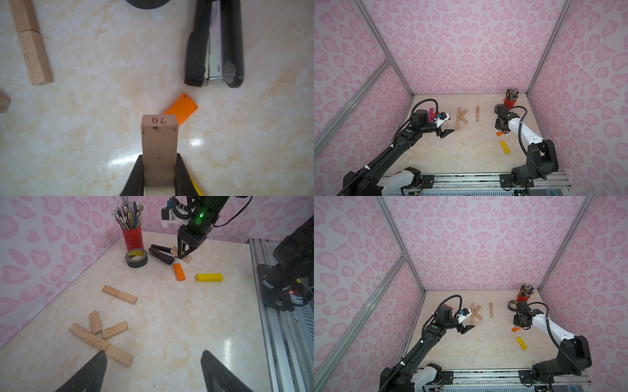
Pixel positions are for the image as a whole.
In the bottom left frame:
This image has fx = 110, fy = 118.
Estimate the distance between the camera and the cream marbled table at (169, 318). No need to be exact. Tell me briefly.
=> Estimated at 14 inches.
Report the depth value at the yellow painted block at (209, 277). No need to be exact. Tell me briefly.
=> I'd estimate 16 inches.
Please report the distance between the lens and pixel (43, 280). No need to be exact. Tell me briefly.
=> Pixel (43, 280) sits about 17 inches away.
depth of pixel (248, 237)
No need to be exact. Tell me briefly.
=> 22 inches from the camera.
